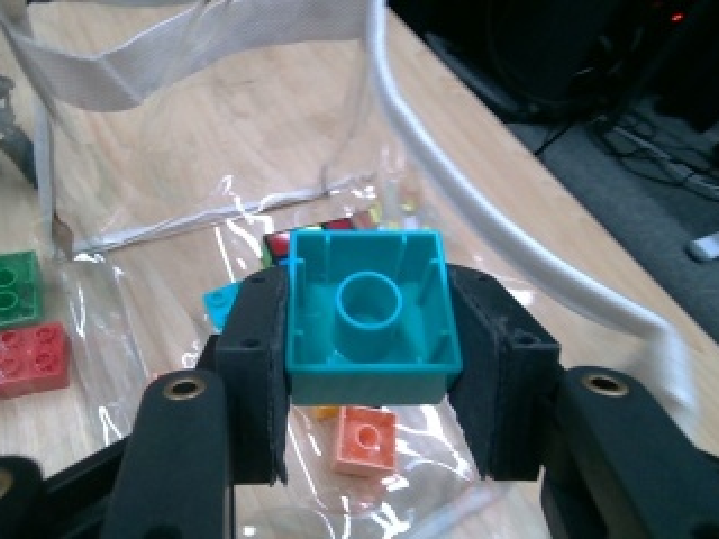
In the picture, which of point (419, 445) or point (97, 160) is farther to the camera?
point (97, 160)

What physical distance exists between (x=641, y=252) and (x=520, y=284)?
133.2 cm

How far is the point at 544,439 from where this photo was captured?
0.240ft

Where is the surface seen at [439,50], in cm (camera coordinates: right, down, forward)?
(28.3, -78.7, 177.6)

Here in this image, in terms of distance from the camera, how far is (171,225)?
0.329 m

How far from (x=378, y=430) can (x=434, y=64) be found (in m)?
0.424

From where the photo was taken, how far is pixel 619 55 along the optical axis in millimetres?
1733

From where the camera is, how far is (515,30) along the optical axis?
162.7 centimetres

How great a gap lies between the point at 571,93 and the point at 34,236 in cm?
178.9

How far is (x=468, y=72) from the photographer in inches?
69.61

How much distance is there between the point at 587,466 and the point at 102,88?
0.190 m

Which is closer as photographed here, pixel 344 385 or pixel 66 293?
pixel 344 385

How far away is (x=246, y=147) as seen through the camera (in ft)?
1.301

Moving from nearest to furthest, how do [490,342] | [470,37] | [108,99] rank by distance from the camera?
[490,342] → [108,99] → [470,37]

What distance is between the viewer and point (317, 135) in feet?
1.395

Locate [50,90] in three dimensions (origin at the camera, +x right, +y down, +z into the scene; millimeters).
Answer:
(-115, -67, 173)

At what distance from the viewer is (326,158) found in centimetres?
41.1
